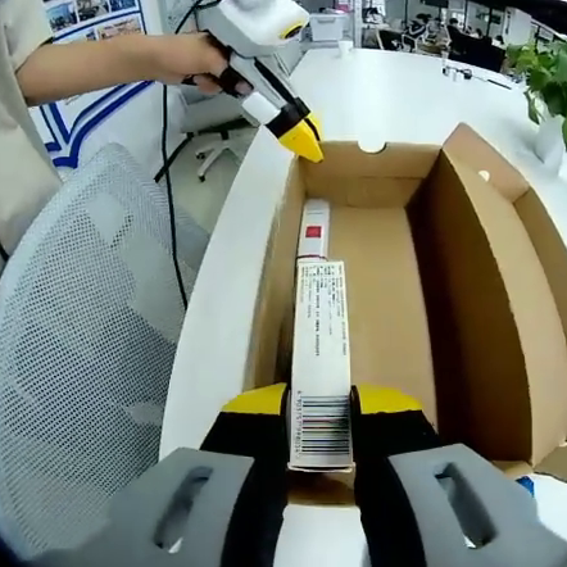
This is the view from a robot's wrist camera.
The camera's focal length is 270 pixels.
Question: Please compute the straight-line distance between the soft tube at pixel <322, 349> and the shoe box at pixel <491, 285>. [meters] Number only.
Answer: 0.128

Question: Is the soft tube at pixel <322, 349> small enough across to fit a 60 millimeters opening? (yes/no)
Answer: Yes

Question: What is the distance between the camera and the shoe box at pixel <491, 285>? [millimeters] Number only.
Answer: 162

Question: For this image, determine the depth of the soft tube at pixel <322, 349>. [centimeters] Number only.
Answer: 12.3

